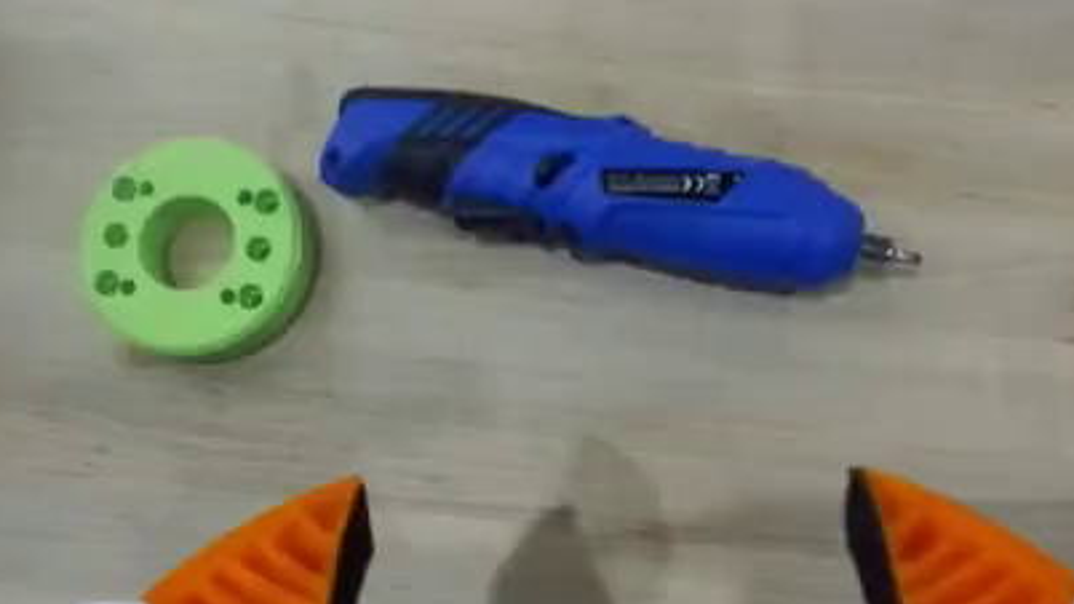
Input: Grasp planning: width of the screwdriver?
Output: 50 mm
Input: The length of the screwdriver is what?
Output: 221 mm
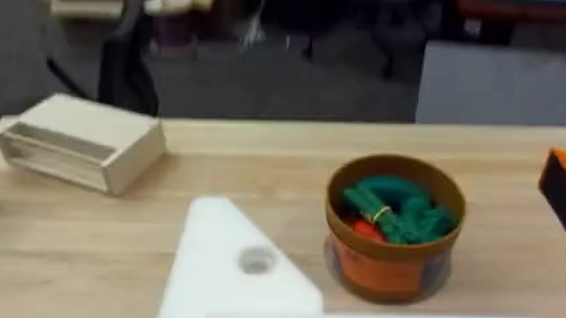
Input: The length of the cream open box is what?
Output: 200 mm
